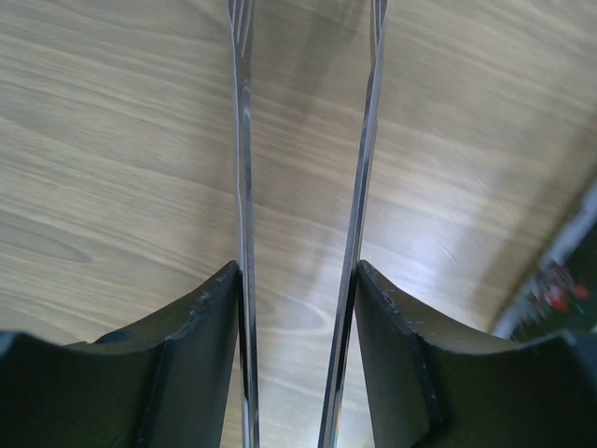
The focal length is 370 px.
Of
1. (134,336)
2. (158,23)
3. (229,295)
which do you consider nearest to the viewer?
(134,336)

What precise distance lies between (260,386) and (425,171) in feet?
0.589

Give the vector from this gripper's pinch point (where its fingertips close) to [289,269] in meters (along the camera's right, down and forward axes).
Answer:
(-0.006, 0.008, 0.075)

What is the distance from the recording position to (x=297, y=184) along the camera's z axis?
0.680ft

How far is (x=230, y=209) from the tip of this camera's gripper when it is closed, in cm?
8.0

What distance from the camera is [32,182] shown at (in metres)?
0.209

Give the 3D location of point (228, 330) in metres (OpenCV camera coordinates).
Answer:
(-0.025, 0.035, 0.123)

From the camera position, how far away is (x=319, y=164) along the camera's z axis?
20.4 centimetres

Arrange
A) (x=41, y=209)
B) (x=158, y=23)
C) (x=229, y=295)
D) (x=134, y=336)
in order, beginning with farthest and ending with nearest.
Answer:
(x=41, y=209) → (x=158, y=23) → (x=229, y=295) → (x=134, y=336)

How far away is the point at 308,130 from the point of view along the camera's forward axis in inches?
7.80

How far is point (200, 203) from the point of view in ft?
0.694

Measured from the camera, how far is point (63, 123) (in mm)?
199

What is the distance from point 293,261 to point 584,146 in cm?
17.5

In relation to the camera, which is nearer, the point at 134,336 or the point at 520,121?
the point at 134,336

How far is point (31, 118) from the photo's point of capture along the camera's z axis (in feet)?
0.649

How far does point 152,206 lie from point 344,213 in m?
0.112

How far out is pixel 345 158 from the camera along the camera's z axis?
20.2 centimetres

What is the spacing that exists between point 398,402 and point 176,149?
6.75 inches

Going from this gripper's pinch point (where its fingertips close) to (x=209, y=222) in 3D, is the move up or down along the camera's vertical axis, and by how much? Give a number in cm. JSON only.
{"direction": "up", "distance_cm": 2.0}

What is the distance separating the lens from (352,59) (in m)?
0.187

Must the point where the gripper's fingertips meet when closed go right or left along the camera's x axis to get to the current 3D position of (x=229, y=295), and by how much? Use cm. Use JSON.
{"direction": "left", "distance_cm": 2.3}

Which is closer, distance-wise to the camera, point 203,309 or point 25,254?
point 203,309

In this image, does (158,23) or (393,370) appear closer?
(393,370)

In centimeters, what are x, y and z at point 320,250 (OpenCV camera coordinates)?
(1.1, 1.4, 22.0)

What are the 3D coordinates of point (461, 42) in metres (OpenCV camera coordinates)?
(0.081, -0.094, 0.183)

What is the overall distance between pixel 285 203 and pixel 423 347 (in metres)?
0.152

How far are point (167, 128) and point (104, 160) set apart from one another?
4.1 cm
